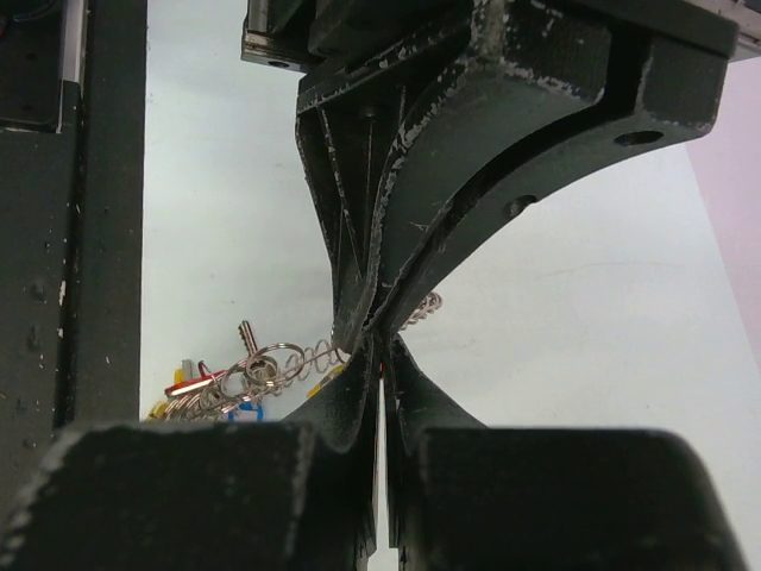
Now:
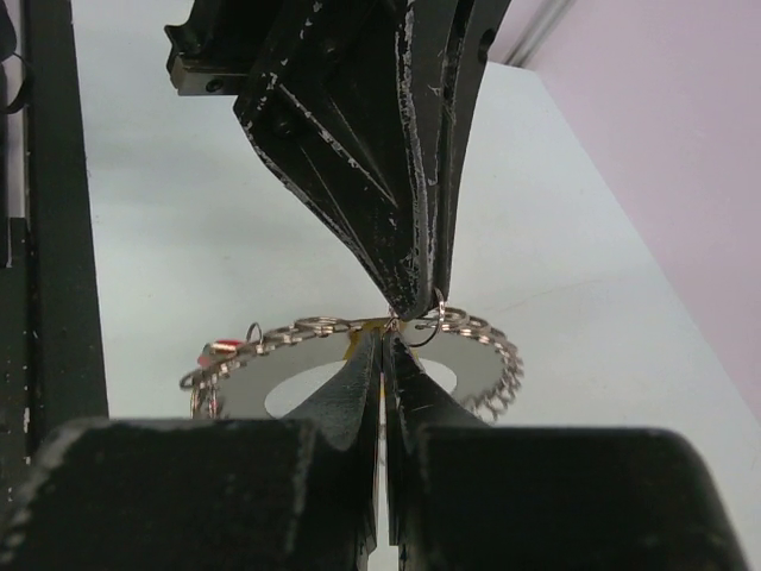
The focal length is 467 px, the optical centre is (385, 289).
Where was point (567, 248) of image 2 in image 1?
[632, 221]
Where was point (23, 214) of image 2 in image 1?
[77, 78]
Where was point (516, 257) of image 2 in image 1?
[576, 221]
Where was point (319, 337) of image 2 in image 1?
moved
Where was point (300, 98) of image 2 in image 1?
moved
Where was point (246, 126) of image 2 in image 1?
moved
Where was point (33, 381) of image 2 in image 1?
[72, 256]
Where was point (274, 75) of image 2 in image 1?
moved
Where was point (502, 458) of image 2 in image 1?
on the gripper
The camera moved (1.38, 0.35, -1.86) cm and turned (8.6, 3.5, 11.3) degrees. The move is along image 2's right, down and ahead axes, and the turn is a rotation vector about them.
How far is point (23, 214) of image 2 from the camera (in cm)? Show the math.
In image 1: (77, 78)
Lens distortion: small
Without the rotation = (77, 78) rotated by (-8.6, -3.5, -11.3) degrees = (21, 215)
Parallax in x = 21 - 23 = -2 px, too small to triangulate
Depth by eye ≈ 33.7 cm
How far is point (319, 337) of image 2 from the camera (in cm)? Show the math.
In image 1: it moved, so can't triangulate
Depth by eye ≈ 16.9 cm
